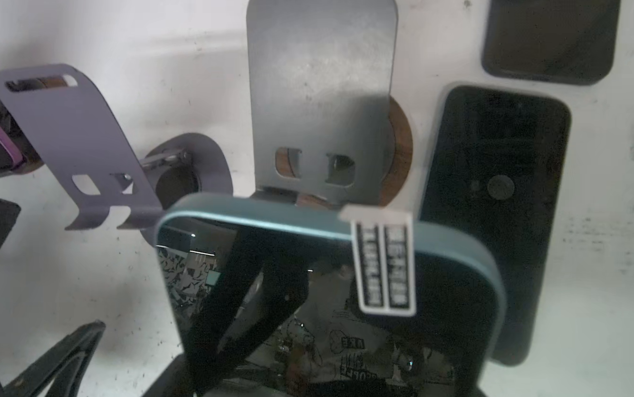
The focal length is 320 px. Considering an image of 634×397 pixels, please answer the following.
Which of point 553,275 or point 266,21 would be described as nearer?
point 266,21

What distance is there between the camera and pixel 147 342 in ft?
0.760

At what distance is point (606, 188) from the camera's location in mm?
188

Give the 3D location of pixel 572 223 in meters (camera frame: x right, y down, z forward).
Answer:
(0.150, 0.014, 0.189)

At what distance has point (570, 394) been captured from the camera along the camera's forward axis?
177 mm

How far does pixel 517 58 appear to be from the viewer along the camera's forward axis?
0.666 feet

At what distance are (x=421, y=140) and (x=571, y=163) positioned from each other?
8.8 cm

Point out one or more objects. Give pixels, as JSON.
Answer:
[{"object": "phone", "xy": [444, 352]}]

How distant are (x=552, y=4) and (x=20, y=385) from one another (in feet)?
1.114

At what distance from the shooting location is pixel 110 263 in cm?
24.8

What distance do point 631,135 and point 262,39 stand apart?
0.218m

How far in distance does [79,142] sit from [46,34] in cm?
22.8

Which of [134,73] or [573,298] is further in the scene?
[134,73]

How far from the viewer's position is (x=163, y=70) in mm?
266

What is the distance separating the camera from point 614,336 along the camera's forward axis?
17.7 cm

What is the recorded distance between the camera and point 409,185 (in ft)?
0.698

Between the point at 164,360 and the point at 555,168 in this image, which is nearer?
the point at 555,168

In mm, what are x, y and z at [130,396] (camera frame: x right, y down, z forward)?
(-131, 129, 228)
